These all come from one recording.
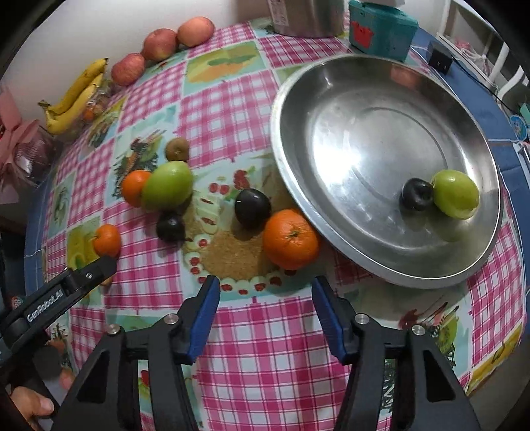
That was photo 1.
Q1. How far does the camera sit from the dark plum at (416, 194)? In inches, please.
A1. 4.6

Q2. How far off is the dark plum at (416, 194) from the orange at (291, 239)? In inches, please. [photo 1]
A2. 4.0

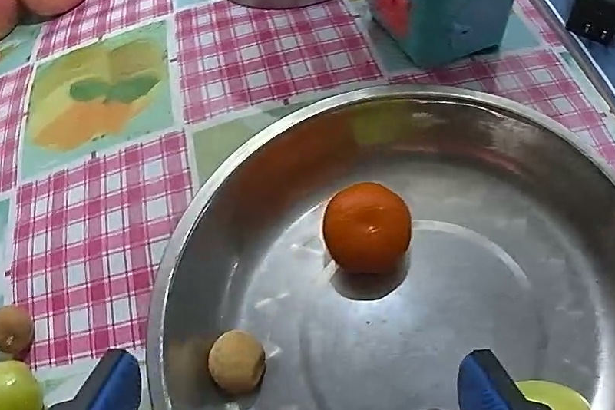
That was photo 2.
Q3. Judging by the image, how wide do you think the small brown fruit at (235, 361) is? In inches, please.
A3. 1.0

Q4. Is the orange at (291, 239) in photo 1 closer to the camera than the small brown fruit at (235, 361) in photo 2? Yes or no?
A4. yes

